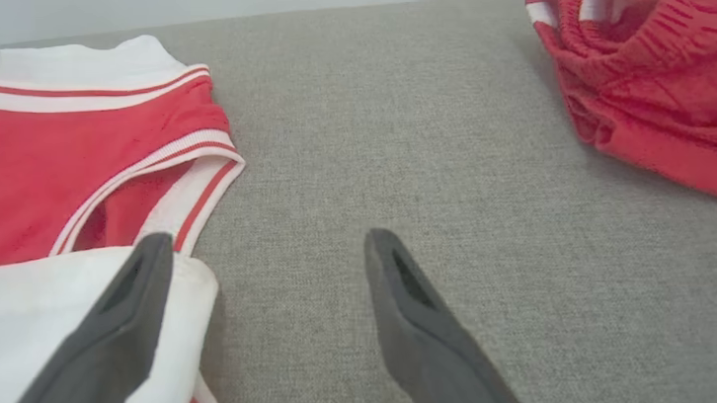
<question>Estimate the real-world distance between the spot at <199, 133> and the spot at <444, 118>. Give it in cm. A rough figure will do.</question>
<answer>Roughly 11 centimetres.</answer>
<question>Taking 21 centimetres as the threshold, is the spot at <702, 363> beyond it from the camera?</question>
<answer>no</answer>
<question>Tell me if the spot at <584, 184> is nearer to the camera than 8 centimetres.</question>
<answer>no</answer>
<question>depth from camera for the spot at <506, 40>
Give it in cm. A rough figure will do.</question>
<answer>About 31 centimetres.</answer>
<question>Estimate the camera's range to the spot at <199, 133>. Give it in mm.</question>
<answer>Its depth is about 202 millimetres.</answer>
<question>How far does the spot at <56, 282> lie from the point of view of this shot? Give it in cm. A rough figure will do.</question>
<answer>It's 15 centimetres away.</answer>
